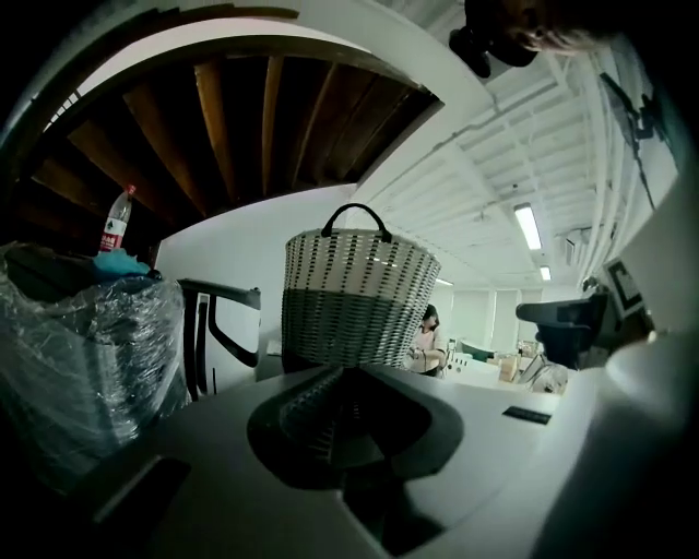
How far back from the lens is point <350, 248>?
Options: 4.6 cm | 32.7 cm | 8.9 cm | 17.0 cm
32.7 cm

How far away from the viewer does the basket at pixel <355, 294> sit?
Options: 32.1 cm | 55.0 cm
32.1 cm

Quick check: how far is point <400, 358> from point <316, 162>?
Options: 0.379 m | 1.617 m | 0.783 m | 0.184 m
1.617 m

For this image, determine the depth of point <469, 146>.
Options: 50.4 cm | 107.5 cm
107.5 cm

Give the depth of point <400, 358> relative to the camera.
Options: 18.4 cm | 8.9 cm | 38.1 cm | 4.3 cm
38.1 cm

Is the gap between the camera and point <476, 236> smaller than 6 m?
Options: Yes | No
Yes

